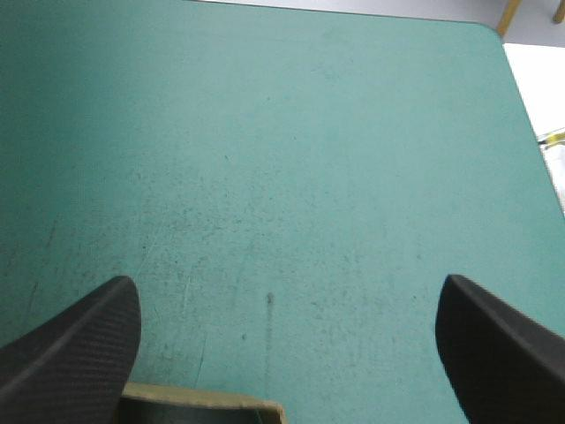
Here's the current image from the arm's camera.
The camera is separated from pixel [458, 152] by 48.3 cm.
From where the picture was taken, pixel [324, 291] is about 39.1 cm away.
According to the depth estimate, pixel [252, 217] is 41.4 cm from the camera.
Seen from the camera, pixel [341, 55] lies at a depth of 52.6 cm.
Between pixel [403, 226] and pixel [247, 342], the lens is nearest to pixel [247, 342].
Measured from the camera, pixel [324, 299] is 38.8 cm away.
